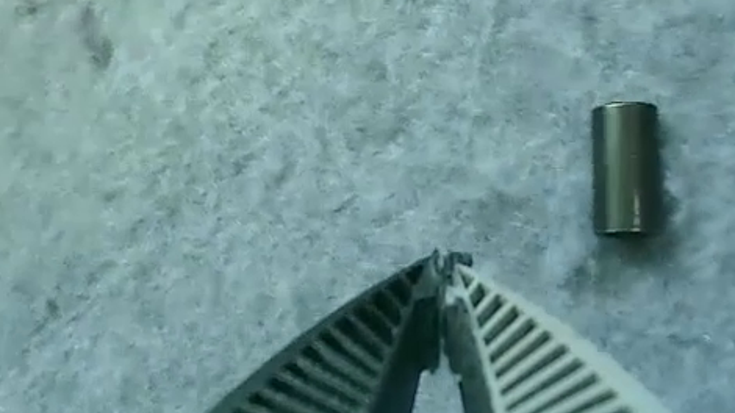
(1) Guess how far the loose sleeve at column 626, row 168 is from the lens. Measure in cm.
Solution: 18.4 cm
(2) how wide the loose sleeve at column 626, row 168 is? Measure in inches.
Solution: 0.7 in
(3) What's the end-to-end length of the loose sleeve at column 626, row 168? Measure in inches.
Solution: 1.3 in
